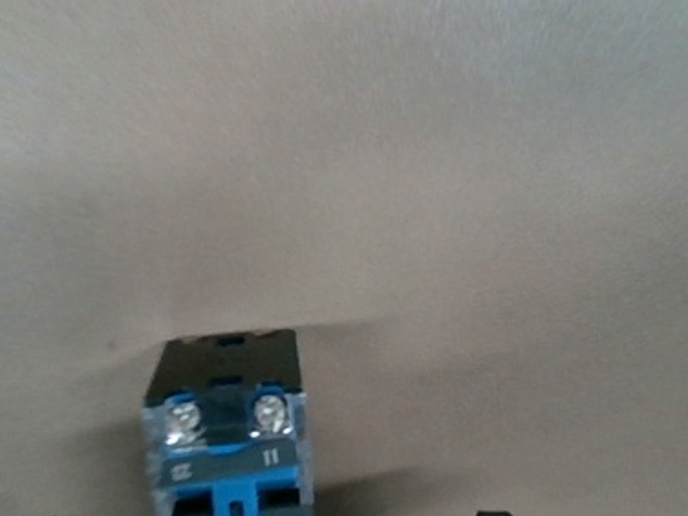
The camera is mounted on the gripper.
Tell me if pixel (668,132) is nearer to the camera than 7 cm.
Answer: No
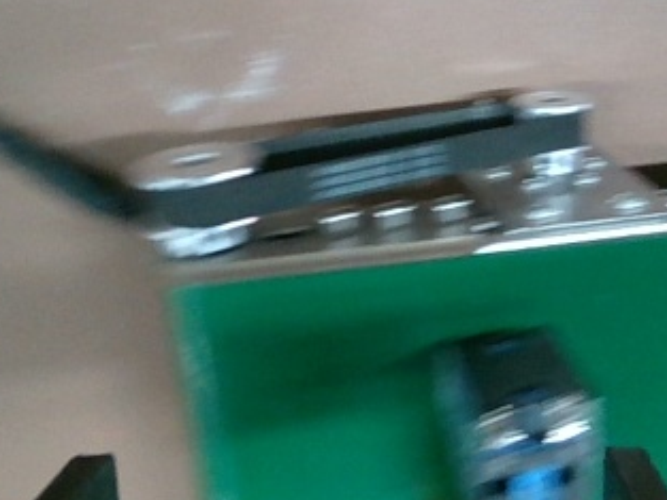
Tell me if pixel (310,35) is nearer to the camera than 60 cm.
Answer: Yes
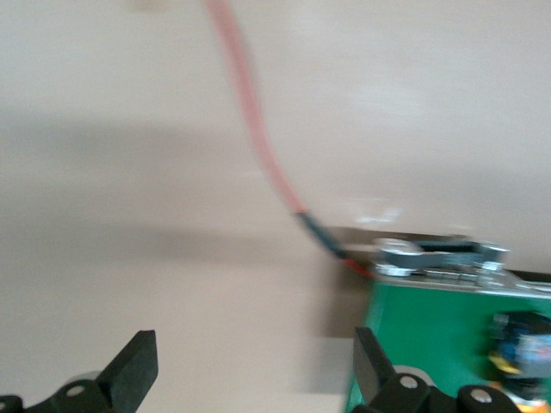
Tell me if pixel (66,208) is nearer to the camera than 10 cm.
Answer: No
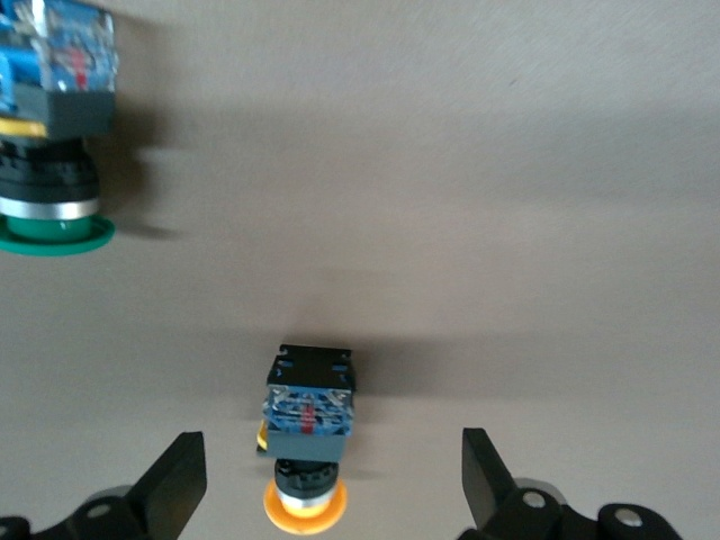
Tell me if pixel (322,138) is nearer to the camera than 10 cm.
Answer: No
